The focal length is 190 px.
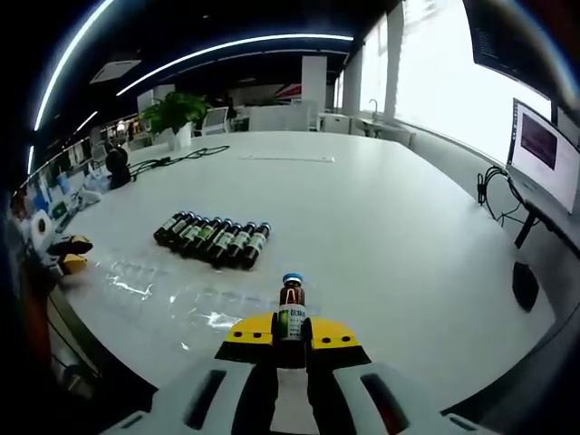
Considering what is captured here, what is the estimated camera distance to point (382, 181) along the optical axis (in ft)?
1.40

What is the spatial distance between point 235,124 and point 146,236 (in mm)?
3970

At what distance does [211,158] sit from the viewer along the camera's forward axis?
58.6cm

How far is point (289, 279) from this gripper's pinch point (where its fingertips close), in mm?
25

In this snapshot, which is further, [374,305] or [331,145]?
[331,145]

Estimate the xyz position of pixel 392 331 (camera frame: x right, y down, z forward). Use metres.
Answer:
(0.087, 0.101, 0.142)

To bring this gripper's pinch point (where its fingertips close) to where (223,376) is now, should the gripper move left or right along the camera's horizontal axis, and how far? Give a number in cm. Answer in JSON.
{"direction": "left", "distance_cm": 3.9}

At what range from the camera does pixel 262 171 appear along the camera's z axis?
1.503ft

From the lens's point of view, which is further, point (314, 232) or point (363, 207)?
point (363, 207)

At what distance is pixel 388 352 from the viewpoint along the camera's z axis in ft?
0.41

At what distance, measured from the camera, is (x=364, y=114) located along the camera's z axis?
3128mm

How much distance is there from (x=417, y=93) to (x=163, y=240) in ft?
6.95

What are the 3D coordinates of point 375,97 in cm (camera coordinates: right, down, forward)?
(129.9, -212.7, 254.0)

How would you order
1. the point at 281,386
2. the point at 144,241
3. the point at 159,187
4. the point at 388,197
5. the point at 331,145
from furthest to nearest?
the point at 331,145 → the point at 159,187 → the point at 388,197 → the point at 144,241 → the point at 281,386

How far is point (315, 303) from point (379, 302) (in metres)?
0.07

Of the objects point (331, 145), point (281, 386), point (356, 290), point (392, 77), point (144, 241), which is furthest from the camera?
point (392, 77)

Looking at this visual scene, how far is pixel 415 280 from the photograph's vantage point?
0.19 meters

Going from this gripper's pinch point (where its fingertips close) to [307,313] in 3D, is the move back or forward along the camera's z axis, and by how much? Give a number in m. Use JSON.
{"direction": "forward", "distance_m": 0.036}

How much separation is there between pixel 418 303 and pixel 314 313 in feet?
0.37

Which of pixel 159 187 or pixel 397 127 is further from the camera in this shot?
pixel 397 127

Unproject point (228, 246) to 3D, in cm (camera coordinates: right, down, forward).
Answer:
(-8.2, 2.8, 21.4)

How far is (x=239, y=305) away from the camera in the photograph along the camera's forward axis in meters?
0.17

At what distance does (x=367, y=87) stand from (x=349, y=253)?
401.1cm

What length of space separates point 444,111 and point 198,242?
168.2 centimetres

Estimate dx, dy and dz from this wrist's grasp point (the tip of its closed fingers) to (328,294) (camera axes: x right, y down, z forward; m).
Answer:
(0.018, 0.017, 0.053)

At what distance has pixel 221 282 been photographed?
0.19 m

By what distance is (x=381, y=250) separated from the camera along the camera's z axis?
233 mm
